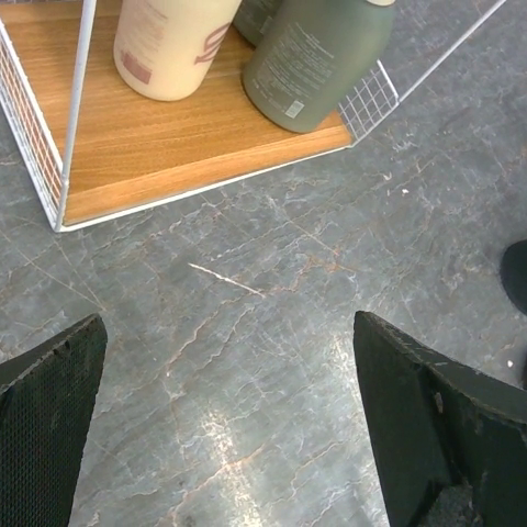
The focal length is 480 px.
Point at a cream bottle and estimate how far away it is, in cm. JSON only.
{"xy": [171, 32], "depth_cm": 32.6}
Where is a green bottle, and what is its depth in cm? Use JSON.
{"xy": [323, 43], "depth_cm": 35.0}
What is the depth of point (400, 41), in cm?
57.8
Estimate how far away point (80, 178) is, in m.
0.35
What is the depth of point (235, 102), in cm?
43.0
